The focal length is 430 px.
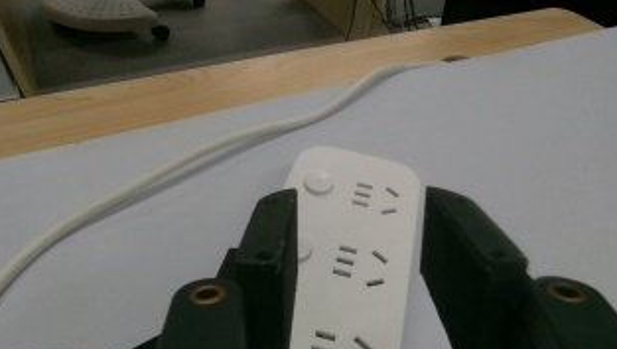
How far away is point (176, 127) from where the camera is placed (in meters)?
0.29

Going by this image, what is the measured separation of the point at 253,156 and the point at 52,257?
4.82 inches

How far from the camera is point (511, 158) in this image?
29.2cm

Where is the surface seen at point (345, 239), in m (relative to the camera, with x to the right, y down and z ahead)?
(0.017, 0.029, 0.191)

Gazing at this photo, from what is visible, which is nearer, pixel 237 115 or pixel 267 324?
pixel 267 324

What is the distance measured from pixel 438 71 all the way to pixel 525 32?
0.647 ft

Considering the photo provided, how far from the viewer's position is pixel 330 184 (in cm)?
21.4

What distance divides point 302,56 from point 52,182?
0.816ft

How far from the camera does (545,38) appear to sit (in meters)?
0.48

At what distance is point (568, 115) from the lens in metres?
0.34

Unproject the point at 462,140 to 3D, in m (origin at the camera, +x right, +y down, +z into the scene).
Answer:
(0.109, -0.024, 0.303)

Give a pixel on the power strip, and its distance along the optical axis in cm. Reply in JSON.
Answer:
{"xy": [347, 288], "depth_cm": 17.2}

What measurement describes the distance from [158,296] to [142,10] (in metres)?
1.63

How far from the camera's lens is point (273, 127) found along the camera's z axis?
283mm

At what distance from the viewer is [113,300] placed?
19.4 centimetres

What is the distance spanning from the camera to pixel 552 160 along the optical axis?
0.29 meters

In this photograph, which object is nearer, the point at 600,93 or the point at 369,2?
the point at 600,93
